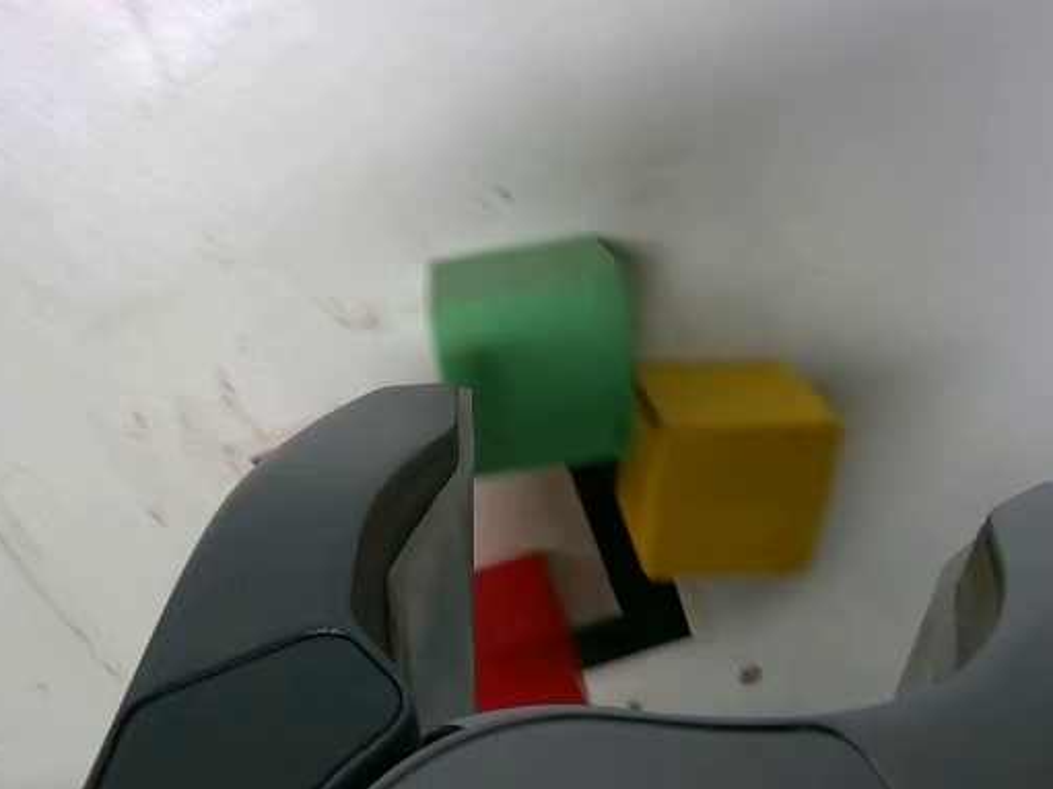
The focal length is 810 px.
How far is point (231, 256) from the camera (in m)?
0.190
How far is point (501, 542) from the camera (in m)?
0.229
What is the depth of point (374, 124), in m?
0.175
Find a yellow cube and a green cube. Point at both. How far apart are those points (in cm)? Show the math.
Yellow cube: pixel (726, 478), depth ≈ 17.2 cm
Green cube: pixel (534, 320), depth ≈ 15.8 cm
Difference across the image ≈ 5.3 cm
Depth difference = 17.2 - 15.8 = 1.4 cm
Total distance = sqrt(difference across the image^2 + depth difference^2) = sqrt(5.3^2 + 1.4^2) = 5.5 cm
